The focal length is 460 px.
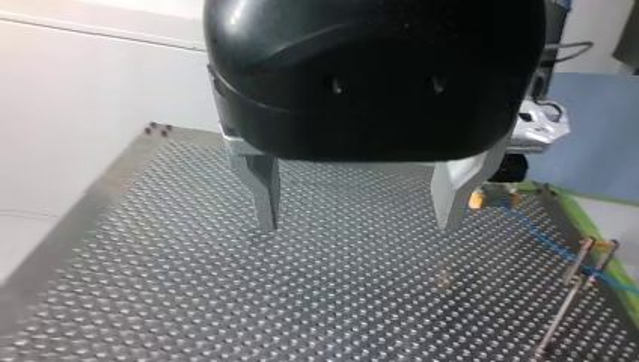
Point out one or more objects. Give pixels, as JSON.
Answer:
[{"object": "post", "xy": [565, 302]}]

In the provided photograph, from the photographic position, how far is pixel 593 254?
2.473 feet

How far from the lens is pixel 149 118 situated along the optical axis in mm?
1423

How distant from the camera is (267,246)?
64.4 cm

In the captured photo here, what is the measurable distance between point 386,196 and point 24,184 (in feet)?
4.54

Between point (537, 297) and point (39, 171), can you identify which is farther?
point (39, 171)

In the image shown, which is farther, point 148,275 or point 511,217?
point 511,217

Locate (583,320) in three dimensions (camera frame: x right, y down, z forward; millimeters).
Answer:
(345, 167, 612)

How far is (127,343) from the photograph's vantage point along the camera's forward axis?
47.8 cm

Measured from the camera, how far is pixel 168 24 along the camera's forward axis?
1288 mm

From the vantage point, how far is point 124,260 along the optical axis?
58.0cm

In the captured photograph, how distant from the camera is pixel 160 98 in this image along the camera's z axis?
54.50 inches

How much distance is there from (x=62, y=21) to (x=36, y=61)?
148mm

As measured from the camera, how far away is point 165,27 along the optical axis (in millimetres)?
1290

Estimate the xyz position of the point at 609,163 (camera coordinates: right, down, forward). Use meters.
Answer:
(0.654, -0.072, 1.055)

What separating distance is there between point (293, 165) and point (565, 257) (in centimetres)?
48.7

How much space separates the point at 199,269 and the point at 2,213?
1.46 meters

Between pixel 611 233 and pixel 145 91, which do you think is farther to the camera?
pixel 145 91
